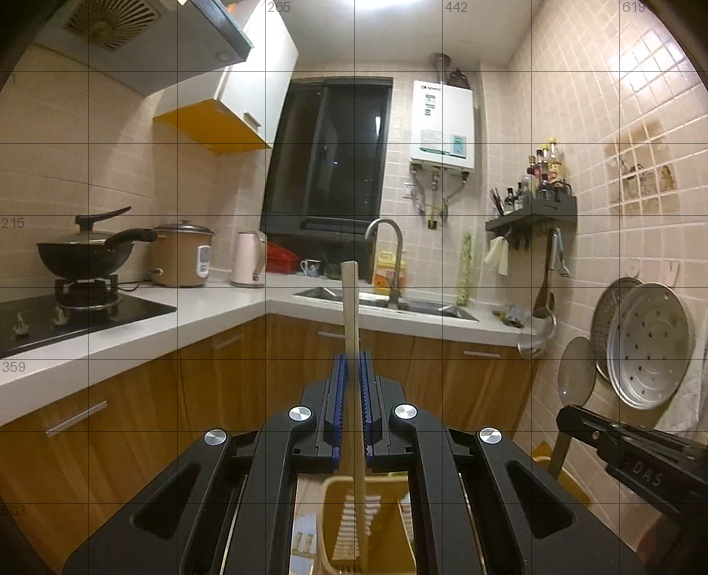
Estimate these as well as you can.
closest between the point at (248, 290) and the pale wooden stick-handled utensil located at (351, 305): the pale wooden stick-handled utensil located at (351, 305)
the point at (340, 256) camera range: 152 cm
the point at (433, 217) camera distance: 136 cm
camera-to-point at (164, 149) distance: 84 cm
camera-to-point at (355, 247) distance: 150 cm
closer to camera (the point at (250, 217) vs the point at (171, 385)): the point at (171, 385)
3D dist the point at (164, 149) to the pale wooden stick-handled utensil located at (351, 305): 126 cm
